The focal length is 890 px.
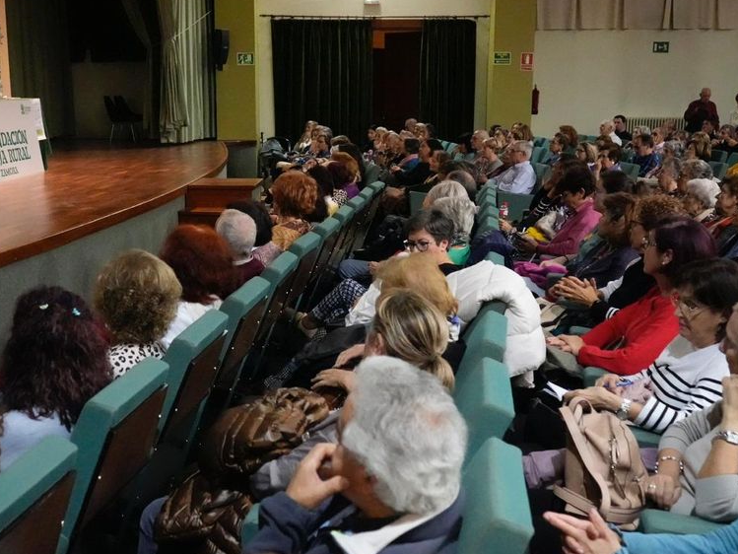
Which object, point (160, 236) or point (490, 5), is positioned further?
point (490, 5)

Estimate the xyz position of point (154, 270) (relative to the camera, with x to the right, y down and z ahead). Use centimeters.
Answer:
(-64, -2, 265)

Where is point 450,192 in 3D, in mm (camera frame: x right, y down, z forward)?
(419, -432, 4622)

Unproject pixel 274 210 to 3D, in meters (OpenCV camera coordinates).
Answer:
(-0.58, -0.41, 5.46)

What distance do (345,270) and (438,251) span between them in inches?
47.6

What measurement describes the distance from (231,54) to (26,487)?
11854 mm

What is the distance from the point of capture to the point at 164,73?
1144cm

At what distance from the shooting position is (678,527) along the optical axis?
1929 mm

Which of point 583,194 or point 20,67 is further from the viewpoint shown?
point 20,67

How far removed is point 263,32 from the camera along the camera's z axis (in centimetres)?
1308

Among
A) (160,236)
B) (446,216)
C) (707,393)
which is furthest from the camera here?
(160,236)

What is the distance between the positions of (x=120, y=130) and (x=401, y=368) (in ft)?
41.8

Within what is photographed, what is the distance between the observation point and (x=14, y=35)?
39.3 ft

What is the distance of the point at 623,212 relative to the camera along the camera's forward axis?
4.31m

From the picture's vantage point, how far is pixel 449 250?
427 centimetres

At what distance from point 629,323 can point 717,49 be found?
40.9ft

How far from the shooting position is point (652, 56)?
1442cm

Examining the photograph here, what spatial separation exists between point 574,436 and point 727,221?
10.3 feet

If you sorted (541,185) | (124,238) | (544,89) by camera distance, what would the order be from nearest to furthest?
(124,238), (541,185), (544,89)

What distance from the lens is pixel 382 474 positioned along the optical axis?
1457mm

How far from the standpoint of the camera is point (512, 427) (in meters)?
2.73

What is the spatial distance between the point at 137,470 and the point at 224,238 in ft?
6.04

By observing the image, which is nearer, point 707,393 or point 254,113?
point 707,393
